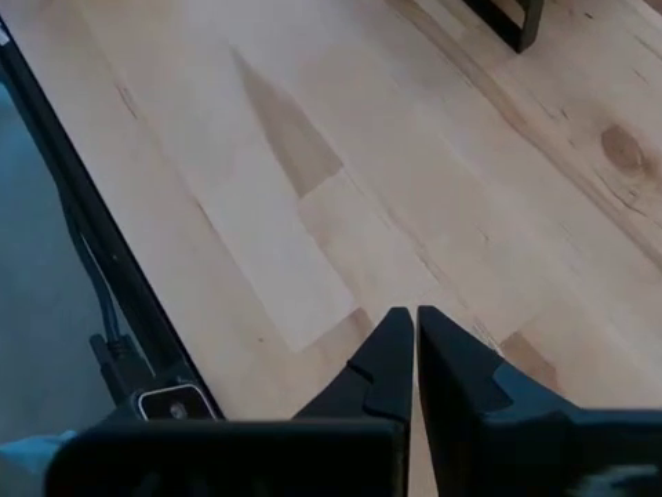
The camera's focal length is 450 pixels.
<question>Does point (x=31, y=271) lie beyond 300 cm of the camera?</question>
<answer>no</answer>
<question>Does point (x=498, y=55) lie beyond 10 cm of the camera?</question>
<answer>yes</answer>
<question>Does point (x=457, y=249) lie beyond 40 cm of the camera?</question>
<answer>no</answer>
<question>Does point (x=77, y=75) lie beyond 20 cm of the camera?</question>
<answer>yes</answer>
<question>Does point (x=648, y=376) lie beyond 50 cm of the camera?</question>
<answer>no</answer>
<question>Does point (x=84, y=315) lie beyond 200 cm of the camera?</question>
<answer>no</answer>
